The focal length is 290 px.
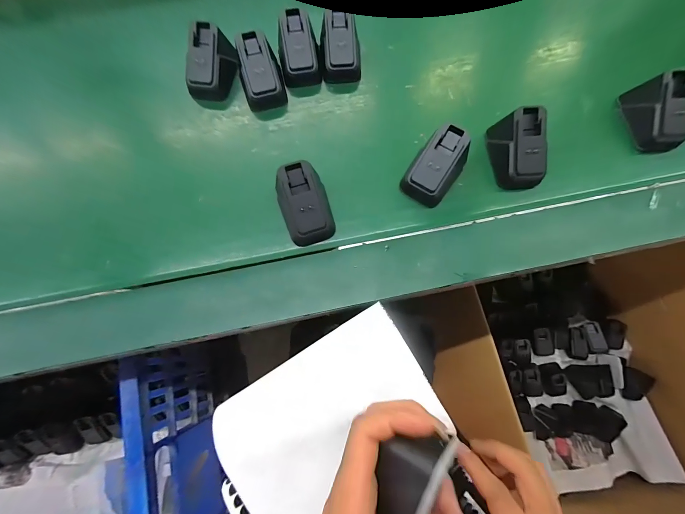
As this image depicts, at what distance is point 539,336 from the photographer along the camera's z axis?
25.02 inches

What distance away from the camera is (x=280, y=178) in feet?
0.81

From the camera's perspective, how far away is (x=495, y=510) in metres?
0.23

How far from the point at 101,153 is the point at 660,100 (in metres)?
1.55

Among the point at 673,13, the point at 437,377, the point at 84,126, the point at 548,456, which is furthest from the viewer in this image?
the point at 84,126

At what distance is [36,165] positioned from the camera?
37.97 inches

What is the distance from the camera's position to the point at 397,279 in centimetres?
25.4

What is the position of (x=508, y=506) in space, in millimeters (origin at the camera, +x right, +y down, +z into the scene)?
(131, 196, 232)

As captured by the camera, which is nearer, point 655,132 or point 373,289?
point 373,289

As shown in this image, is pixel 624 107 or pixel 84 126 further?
pixel 84 126

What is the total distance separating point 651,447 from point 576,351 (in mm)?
229

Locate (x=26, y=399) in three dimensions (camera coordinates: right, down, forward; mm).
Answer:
(-555, 250, 514)

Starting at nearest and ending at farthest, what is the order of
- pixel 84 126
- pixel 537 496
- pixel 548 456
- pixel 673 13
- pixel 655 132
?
pixel 537 496
pixel 655 132
pixel 548 456
pixel 673 13
pixel 84 126

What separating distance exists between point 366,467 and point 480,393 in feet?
1.53

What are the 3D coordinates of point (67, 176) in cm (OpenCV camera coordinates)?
(-99.9, -29.4, 106.8)

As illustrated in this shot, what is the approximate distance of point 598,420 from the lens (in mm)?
632

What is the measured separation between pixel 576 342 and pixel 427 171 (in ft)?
2.09

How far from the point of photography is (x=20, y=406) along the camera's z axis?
51.1 cm

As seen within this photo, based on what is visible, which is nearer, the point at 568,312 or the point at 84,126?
the point at 568,312

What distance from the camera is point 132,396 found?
311 millimetres

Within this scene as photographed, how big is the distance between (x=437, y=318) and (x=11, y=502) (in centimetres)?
78.9

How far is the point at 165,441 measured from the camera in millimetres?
372

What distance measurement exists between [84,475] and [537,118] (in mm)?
799
